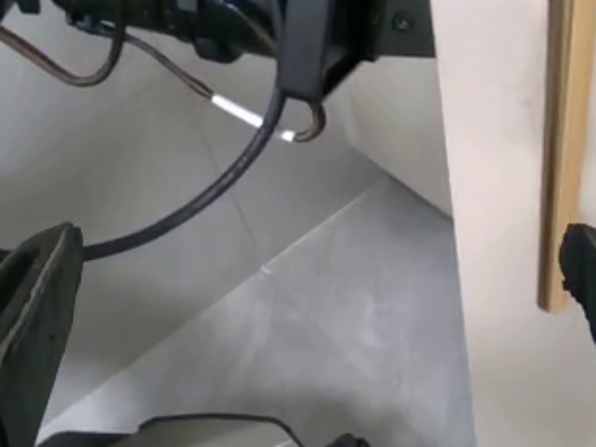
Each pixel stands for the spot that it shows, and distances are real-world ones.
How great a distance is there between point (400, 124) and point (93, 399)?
633 millimetres

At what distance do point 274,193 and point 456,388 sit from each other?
1.281 ft

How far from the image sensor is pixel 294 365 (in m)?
0.89

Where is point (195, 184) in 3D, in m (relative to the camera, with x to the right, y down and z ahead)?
(-0.143, -0.054, 0.880)

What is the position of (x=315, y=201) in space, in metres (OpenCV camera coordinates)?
(0.027, -0.034, 1.007)

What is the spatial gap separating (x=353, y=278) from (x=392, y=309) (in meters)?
0.08

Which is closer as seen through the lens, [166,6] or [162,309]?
[166,6]

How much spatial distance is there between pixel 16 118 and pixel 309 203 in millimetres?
457

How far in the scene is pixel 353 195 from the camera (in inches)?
40.61

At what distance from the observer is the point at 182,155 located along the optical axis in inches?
33.26

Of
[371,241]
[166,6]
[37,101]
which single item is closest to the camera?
[166,6]

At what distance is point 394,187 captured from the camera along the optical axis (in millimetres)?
1026

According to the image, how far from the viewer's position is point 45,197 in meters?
0.77

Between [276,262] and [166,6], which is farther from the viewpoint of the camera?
[276,262]

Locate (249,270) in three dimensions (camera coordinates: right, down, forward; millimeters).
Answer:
(-78, 77, 1013)

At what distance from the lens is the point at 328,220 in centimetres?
103.5

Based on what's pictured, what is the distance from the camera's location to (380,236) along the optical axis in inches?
38.40

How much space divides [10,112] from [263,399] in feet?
1.61

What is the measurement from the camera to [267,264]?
102.2 cm

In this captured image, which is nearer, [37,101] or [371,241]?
[37,101]

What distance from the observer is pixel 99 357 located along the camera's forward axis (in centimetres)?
96.0

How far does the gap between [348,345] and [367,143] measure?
0.30 metres

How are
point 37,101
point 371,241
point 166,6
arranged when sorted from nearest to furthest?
point 166,6 → point 37,101 → point 371,241
